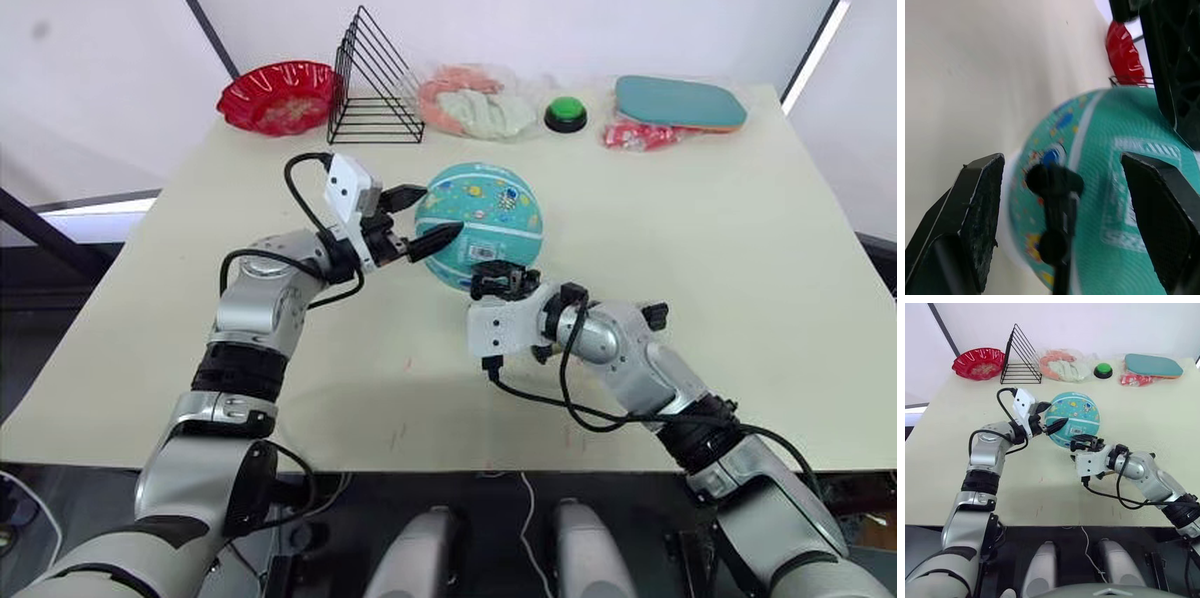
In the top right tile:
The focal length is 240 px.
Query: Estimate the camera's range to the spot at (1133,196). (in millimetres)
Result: Roughly 94 millimetres from the viewpoint.
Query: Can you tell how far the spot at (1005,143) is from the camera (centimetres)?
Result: Maybe 22.4 centimetres.
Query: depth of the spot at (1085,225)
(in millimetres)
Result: Estimated at 103 millimetres.
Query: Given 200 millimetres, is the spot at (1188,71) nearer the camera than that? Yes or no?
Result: yes
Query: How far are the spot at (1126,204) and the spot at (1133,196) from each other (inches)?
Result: That's roughly 0.4 inches.
